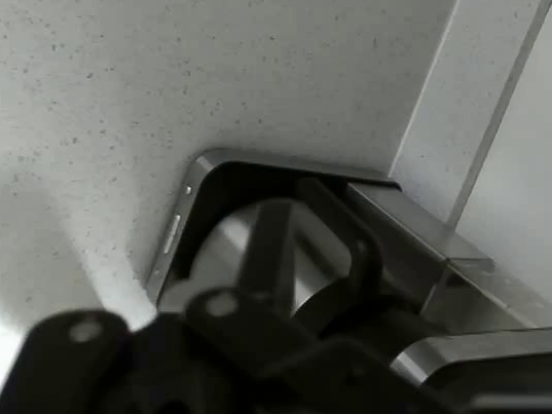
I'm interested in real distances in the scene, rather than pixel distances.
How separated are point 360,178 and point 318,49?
14.9 centimetres

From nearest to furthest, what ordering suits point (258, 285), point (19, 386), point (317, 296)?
point (19, 386), point (258, 285), point (317, 296)

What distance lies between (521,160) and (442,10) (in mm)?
183

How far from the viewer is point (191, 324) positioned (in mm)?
114

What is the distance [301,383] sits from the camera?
9.2cm

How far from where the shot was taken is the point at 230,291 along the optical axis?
0.394 ft

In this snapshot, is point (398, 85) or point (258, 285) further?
point (398, 85)

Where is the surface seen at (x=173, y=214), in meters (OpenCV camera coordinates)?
(-0.092, 0.006, 0.702)

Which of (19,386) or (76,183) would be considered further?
(76,183)

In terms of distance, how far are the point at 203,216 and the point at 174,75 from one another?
128mm

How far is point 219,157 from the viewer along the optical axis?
687mm

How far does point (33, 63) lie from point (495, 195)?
1.472 feet

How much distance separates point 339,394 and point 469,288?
0.582 metres

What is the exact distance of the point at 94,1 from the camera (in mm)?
583

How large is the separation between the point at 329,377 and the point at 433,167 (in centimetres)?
72.5

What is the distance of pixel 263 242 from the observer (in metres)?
0.139

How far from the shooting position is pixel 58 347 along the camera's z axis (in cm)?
10.8

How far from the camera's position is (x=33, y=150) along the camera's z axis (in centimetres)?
61.6

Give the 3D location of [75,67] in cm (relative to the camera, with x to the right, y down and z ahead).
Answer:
(-15.5, -11.0, 60.1)

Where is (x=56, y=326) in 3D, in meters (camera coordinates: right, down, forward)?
(-0.031, 0.017, 0.112)

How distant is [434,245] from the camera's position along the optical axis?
696 mm

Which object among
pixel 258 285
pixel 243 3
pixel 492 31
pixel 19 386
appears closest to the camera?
pixel 19 386

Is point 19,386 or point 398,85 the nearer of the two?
point 19,386
